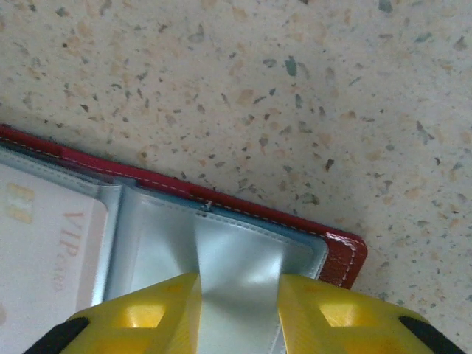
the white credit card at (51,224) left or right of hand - Left
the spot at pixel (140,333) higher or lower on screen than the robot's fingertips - Lower
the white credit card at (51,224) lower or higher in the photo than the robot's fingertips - Higher
